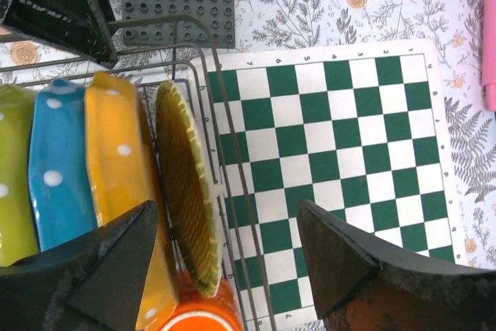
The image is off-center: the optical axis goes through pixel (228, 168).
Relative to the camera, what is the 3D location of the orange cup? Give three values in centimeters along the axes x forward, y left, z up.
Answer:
(23.7, 2.1, -11.6)
